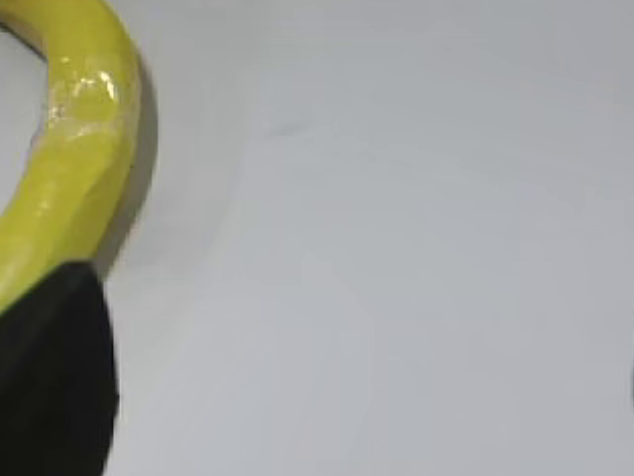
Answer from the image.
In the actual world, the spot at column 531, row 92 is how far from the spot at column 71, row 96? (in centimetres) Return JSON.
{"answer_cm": 18.6}
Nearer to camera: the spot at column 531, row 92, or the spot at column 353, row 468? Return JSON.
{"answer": "spot at column 353, row 468"}
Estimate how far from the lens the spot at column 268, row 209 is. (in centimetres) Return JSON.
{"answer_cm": 38.9}
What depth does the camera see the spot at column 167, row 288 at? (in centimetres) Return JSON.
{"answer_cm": 37.4}
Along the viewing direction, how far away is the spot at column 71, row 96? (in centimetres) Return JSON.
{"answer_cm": 38.7}
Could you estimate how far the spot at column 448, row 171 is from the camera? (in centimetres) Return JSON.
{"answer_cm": 39.3}
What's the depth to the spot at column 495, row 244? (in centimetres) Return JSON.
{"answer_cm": 37.5}
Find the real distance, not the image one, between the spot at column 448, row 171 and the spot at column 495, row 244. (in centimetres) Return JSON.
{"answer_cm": 3.7}
